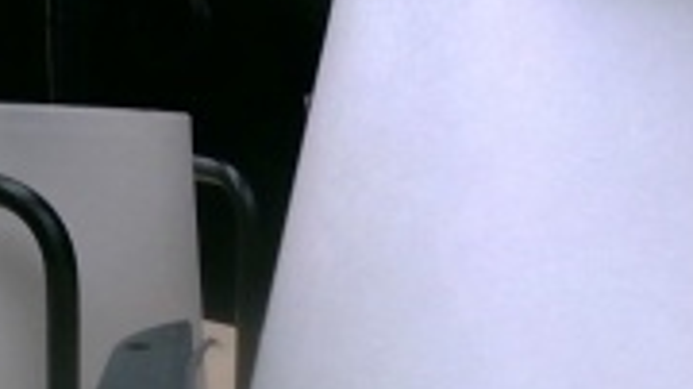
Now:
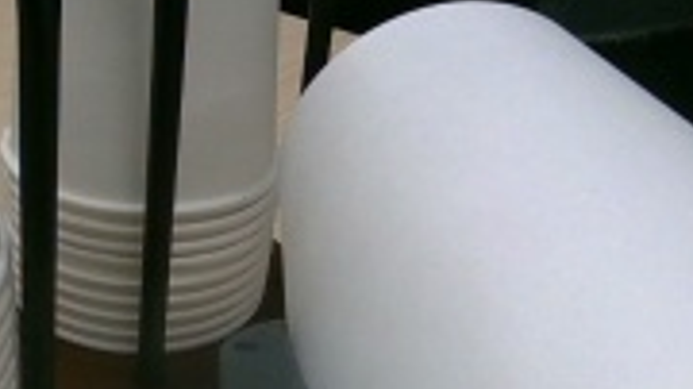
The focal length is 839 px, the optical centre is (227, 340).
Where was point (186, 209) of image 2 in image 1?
out of view
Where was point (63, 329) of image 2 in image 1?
out of view
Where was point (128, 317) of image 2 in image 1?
out of view
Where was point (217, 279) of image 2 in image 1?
out of view
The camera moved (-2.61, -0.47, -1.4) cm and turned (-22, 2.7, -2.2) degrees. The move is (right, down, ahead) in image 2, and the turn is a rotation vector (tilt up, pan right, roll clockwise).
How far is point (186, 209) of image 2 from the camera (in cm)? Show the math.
Same point in image 1: out of view, so can't triangulate
Estimated depth ≈ 20.1 cm
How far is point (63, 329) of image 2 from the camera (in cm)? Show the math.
Same point in image 1: out of view, so can't triangulate
Estimated depth ≈ 22.3 cm
